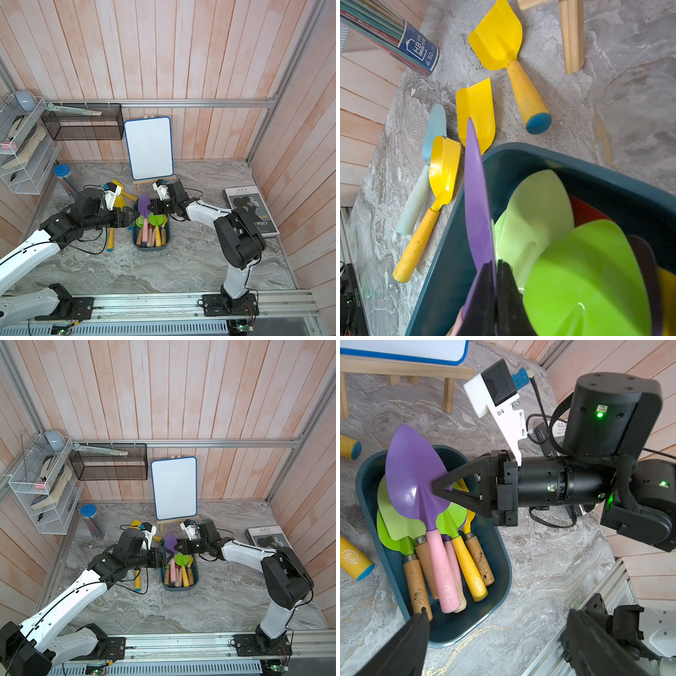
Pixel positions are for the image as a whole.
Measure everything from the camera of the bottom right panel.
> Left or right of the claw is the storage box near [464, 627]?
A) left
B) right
A
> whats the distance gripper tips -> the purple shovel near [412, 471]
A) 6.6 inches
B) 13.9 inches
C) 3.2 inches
A
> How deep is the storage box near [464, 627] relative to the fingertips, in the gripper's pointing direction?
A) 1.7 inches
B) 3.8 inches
B
